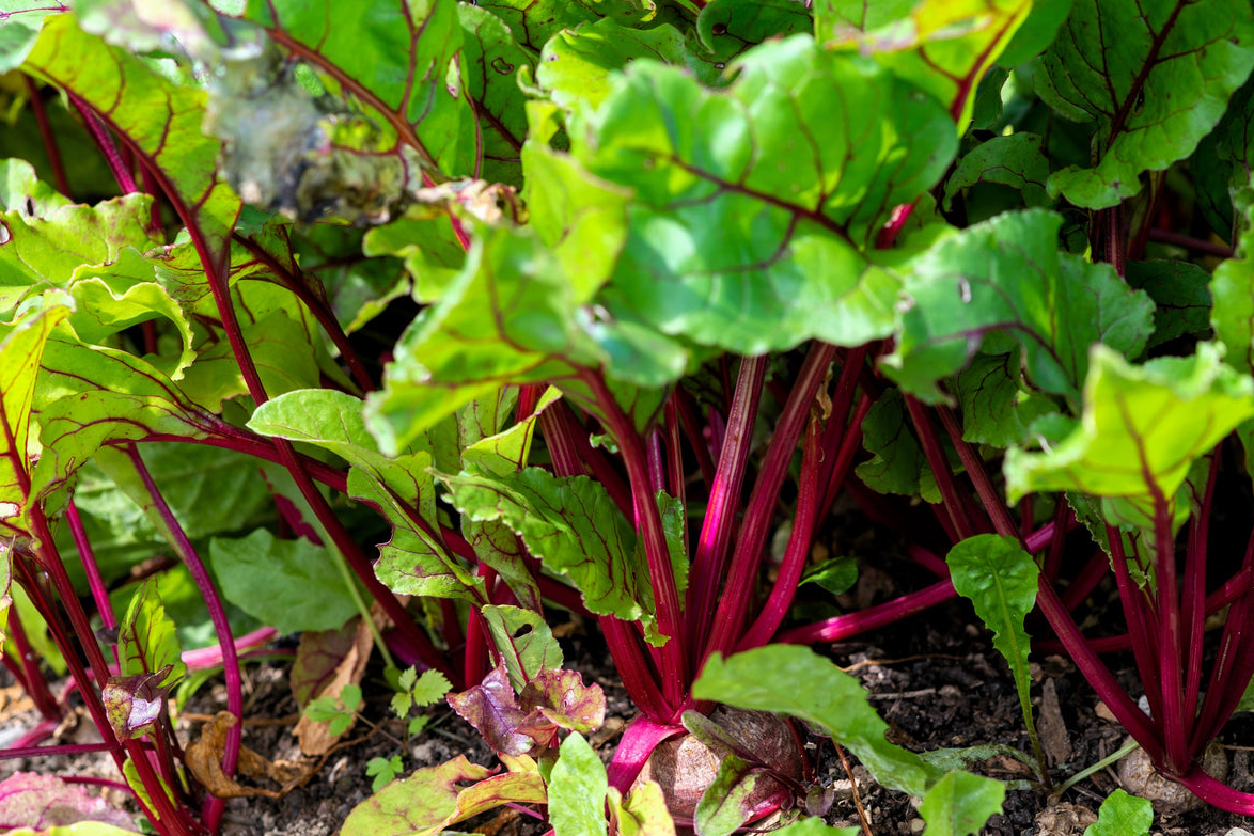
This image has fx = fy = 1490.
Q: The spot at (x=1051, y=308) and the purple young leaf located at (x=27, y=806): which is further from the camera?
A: The purple young leaf located at (x=27, y=806)
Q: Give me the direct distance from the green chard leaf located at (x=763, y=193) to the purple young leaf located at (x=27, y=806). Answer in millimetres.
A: Approx. 390mm
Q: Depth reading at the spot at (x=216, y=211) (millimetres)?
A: Approx. 513mm
